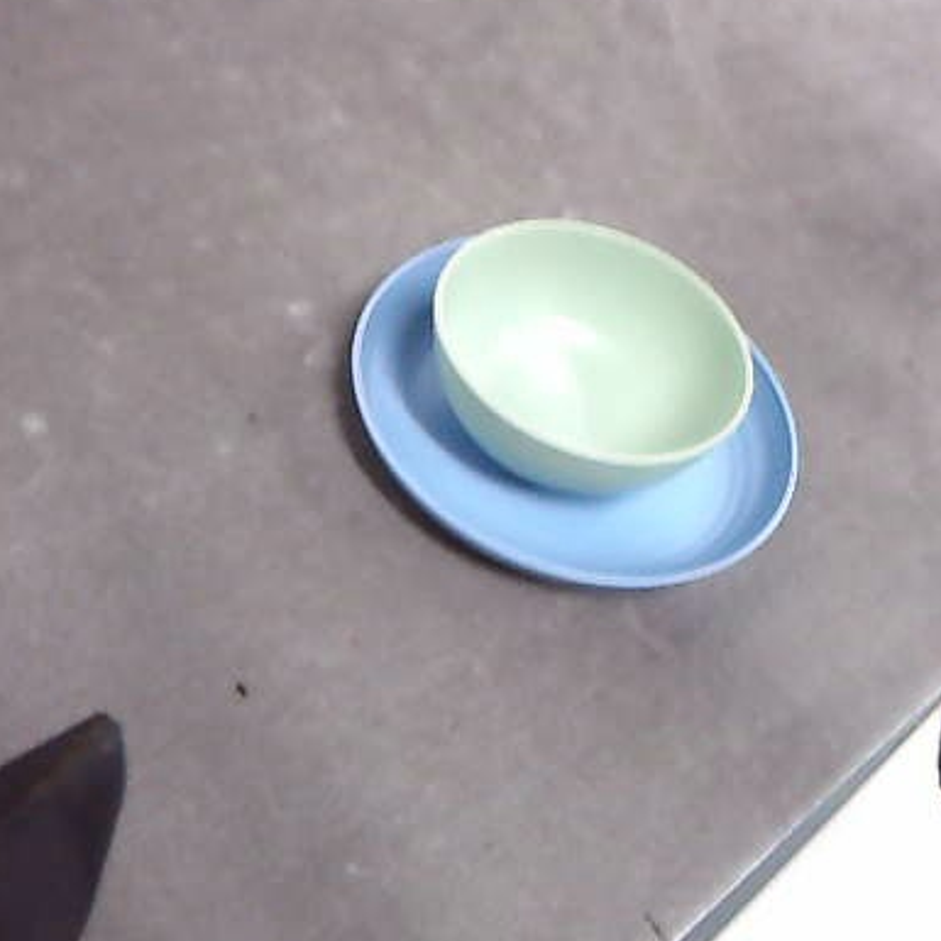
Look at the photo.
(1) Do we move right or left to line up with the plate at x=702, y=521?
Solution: Right!
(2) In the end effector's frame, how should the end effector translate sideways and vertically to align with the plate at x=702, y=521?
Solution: It's 2.7 in right and 4.5 in down.
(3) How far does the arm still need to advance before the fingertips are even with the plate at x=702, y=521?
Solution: Still 13.0 in.
